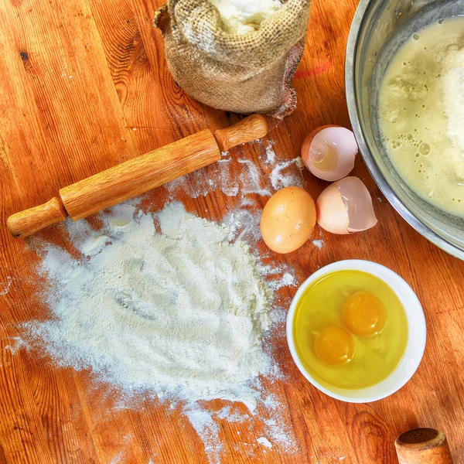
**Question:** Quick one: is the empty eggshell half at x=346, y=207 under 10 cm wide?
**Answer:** Yes.

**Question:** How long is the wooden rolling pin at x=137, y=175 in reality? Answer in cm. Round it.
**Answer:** Approx. 24 cm.

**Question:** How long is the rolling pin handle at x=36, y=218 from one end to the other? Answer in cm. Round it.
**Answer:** Approx. 5 cm.

